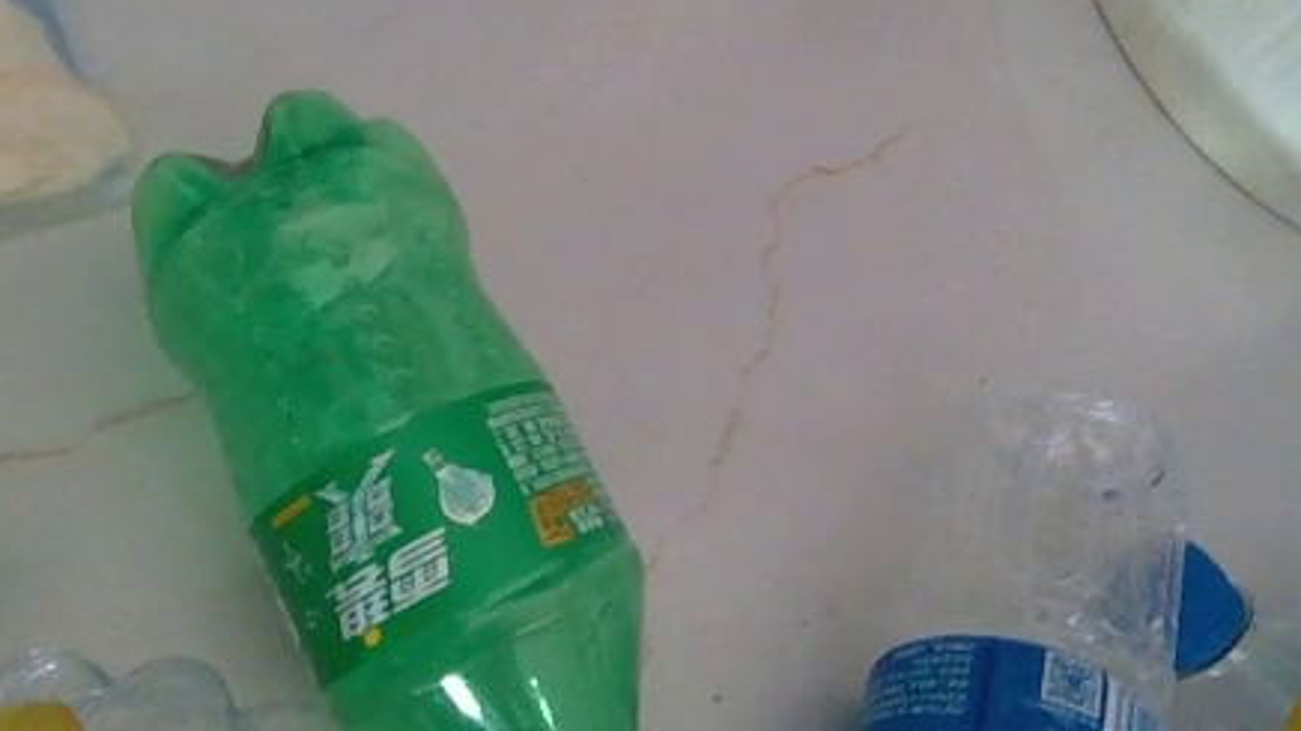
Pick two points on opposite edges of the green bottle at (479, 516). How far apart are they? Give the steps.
Physical size ≈ 5.5 cm
Edges: (288, 613), (587, 463)
Size in the image = √((587 − 288)² + (613 − 463)²) = 335 px
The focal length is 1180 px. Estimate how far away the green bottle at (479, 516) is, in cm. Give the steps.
Depth = focal length × physical size / size in the image = 1180 × 5.5 / 335 = 19.4 cm
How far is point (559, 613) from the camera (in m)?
0.191
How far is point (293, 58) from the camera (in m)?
0.283
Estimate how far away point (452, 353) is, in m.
0.201
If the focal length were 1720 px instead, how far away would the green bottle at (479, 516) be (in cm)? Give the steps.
Depth = focal length × physical size / size in the image = 1720 × 5.5 / 335 = 28.2 cm
